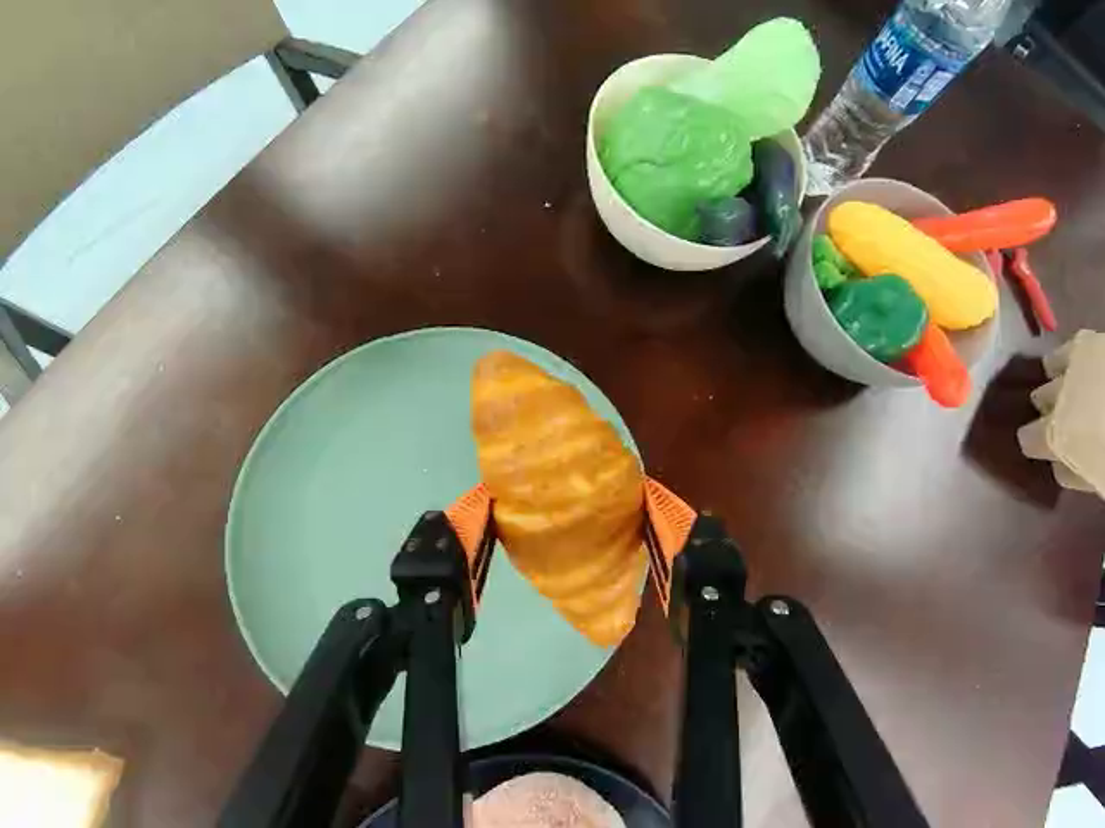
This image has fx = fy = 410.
position of the croissant wrt camera, x right, y down, z forward, units millimeters?
Answer:
(-3, 19, 158)
Relative to the camera, where is the bottle? Axes are x right, y down, z forward; units are millimeters.
Answer:
(237, -256, 259)
